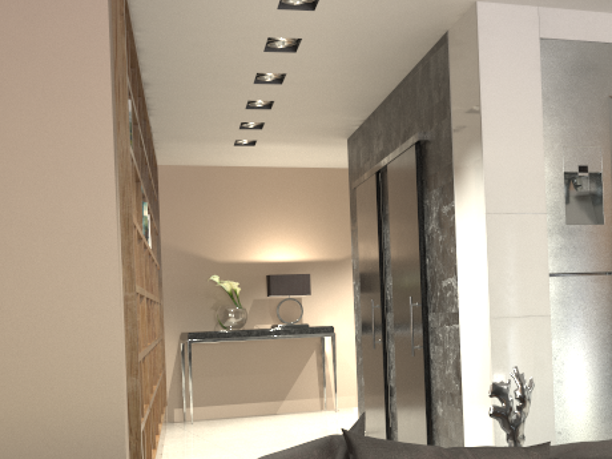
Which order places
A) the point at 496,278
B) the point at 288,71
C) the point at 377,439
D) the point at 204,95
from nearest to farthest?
the point at 377,439
the point at 496,278
the point at 288,71
the point at 204,95

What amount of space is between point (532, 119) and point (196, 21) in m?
1.76

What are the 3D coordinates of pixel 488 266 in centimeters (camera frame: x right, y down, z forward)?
(87, 18, 563)

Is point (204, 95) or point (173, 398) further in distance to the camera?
point (173, 398)

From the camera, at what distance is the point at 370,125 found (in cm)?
909

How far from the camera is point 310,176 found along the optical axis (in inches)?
488

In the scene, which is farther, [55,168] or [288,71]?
[288,71]

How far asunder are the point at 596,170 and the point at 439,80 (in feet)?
3.79

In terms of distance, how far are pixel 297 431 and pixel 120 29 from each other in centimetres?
568

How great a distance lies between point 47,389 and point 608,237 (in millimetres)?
2757

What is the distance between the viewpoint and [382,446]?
7.46 ft

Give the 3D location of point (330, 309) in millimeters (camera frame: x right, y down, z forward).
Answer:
(252, 824, 12337)

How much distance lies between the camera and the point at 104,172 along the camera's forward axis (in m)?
4.80

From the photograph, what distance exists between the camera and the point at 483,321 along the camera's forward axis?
5.72 metres

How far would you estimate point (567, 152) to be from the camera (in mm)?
5793

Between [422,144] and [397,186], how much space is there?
28.2 inches

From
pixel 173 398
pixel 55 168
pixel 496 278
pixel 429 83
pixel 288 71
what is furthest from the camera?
pixel 173 398

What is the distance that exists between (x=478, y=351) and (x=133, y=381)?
5.72ft

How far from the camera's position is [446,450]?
2.34m

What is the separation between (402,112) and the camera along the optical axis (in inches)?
305

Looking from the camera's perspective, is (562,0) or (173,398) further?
(173,398)

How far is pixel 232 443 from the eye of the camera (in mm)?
9536

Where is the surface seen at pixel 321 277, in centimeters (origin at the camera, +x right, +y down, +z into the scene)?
(16, 49, 1234)
